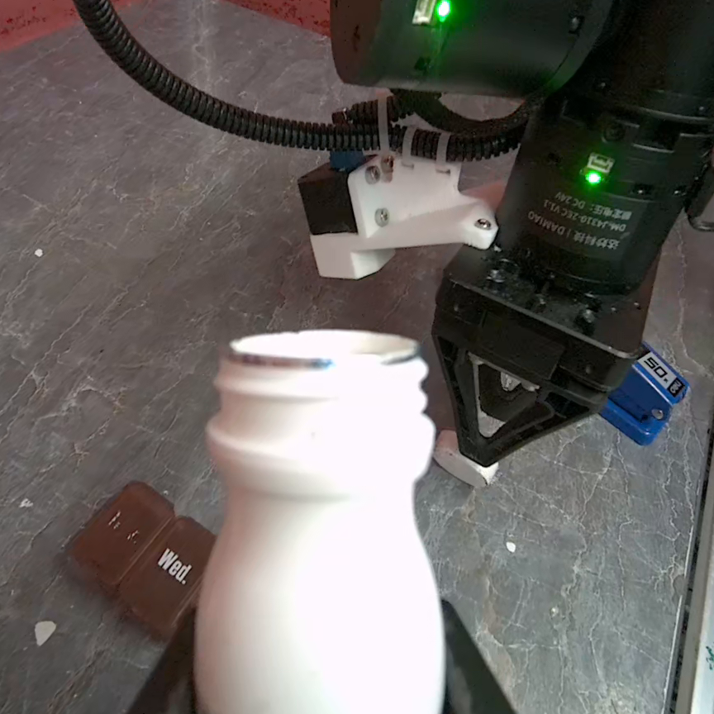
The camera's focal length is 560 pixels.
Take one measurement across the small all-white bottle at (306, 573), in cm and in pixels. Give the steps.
Actual size ~ 2.9 cm
Edge pixels: (205, 573), (432, 573)
Size in the image = 432 - 205 = 227 px
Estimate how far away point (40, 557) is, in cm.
25.8
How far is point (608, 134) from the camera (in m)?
0.166
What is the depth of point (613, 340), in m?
0.180
